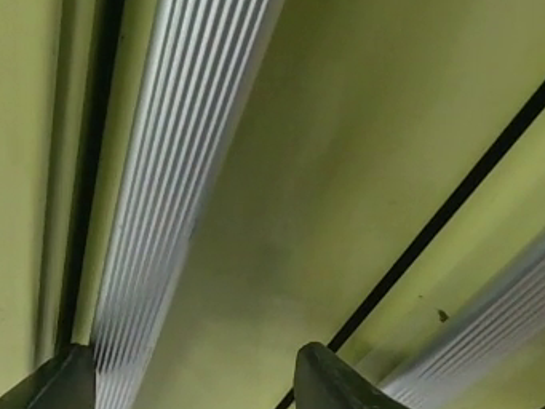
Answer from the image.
Is the distance from the camera to point 171,168 smaller than the distance from the camera to point 187,312?
A) No B) Yes
-> B) Yes
Compared with point 261,307, is point 349,405 farther from the camera?
A) Yes B) No
-> B) No
Can you tell how far point 74,240 is from the camera?
A) 3.0 inches B) 4.4 inches C) 2.0 inches D) 6.5 inches
-> B) 4.4 inches
Roughly how far is point 187,312 from point 349,405 in the actual scene?
A) 3.3 inches B) 4.9 inches C) 2.2 inches
-> C) 2.2 inches
I want to know how far point 96,273 is from point 175,352.
A) 5.9 inches B) 3.5 inches C) 2.1 inches D) 1.2 inches
-> C) 2.1 inches
